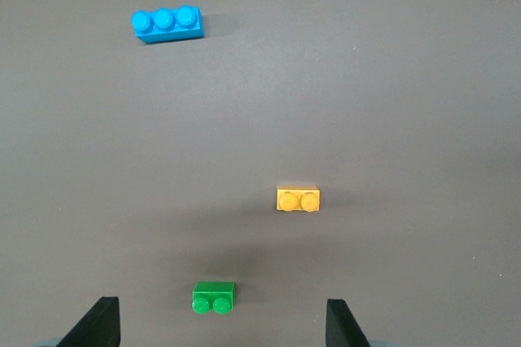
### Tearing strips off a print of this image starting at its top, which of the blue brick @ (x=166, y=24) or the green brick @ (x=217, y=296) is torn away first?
the blue brick

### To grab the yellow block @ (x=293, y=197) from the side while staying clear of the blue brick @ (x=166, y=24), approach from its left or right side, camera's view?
right

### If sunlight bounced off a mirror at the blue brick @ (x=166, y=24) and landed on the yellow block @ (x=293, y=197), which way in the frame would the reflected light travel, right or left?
right

